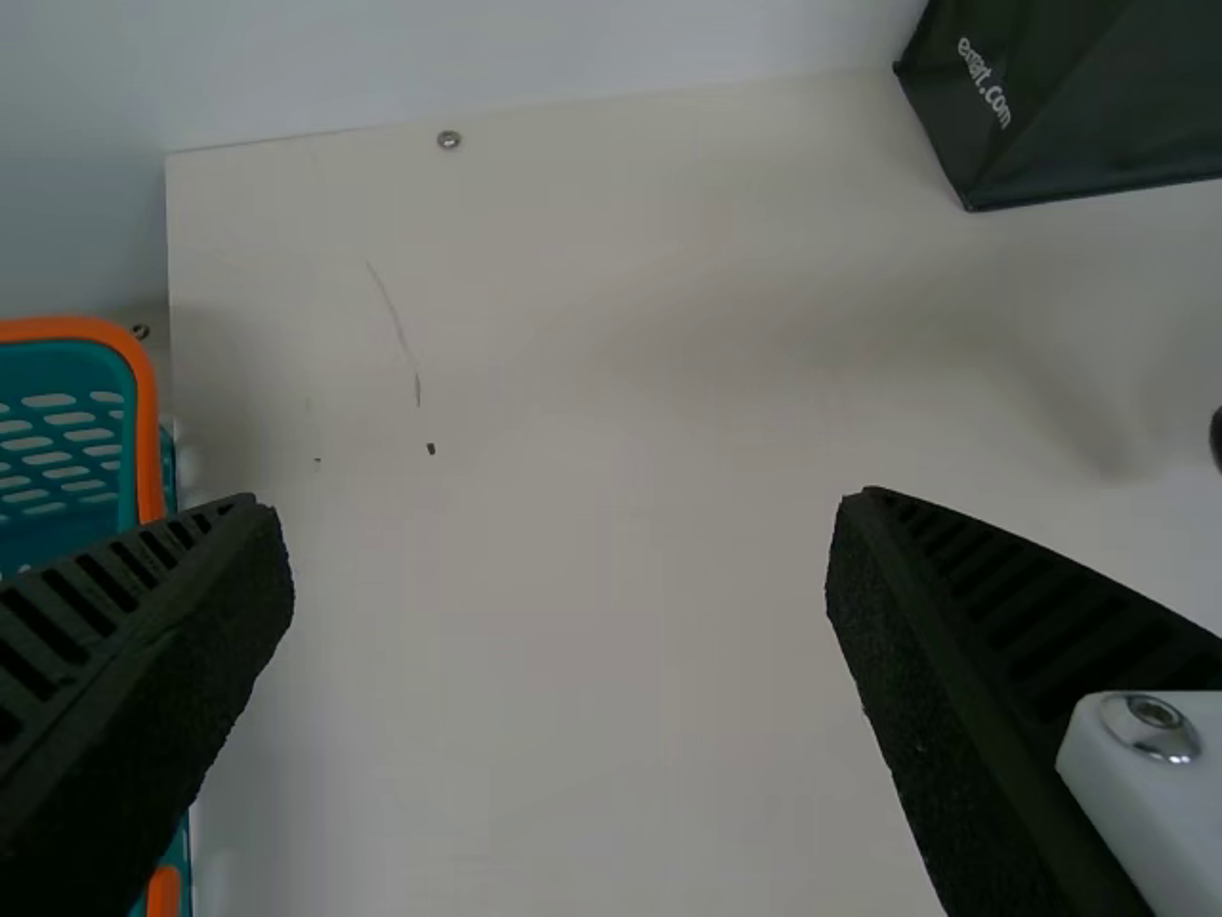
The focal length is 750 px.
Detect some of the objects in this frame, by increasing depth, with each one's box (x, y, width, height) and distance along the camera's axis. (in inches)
teal plastic basket: [0, 338, 191, 579], 15.8 in
black fabric box: [895, 0, 327, 210], 16.6 in

